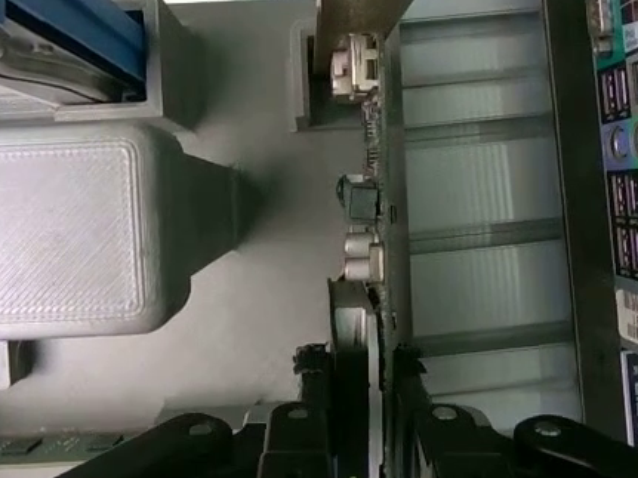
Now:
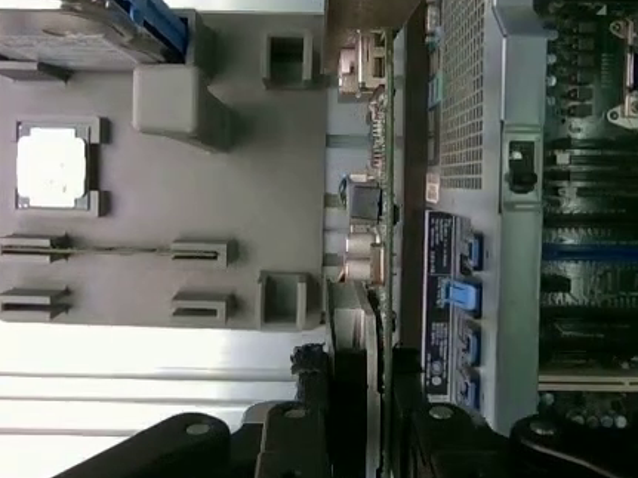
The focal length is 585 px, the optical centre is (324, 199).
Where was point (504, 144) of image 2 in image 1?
out of view
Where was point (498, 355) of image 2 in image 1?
out of view
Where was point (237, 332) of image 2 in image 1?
out of view
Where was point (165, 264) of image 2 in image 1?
hidden
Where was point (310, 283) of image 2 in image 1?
hidden
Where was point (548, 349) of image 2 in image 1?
out of view
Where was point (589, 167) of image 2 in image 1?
out of view
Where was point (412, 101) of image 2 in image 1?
[567, 135]
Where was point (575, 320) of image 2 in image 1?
out of view
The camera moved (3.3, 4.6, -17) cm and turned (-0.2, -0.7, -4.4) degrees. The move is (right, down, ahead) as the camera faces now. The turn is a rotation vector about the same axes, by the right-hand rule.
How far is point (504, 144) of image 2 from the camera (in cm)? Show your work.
In image 1: out of view, so can't triangulate
Depth by eye ≈ 22.3 cm
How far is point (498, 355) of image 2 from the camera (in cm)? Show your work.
In image 1: out of view, so can't triangulate
Depth by eye ≈ 22.5 cm
